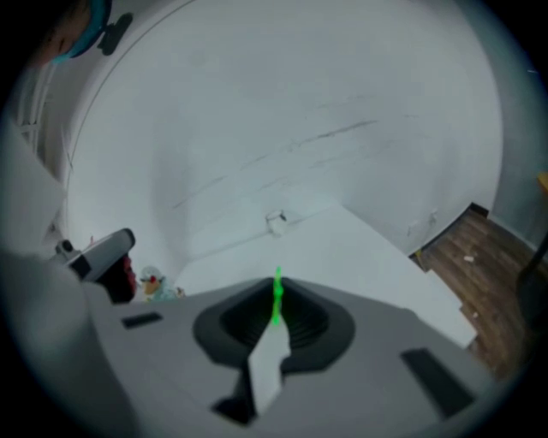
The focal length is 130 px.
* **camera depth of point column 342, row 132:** 41.2 centimeters.
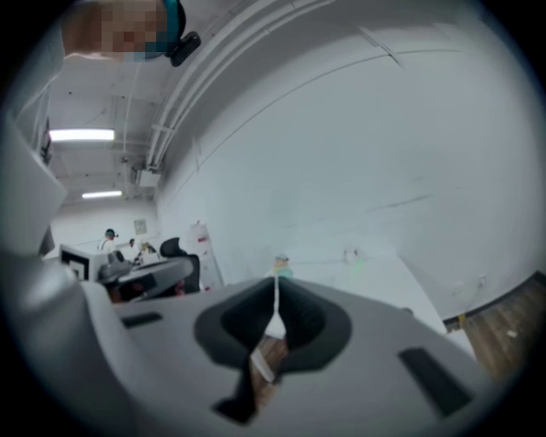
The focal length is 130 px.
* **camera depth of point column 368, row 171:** 63.3 centimeters.
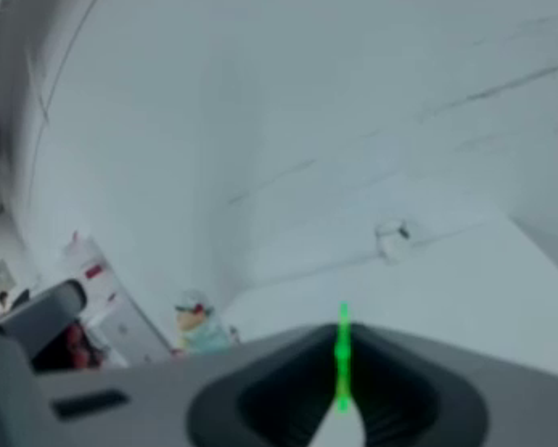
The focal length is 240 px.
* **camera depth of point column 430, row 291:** 39.9 centimeters.
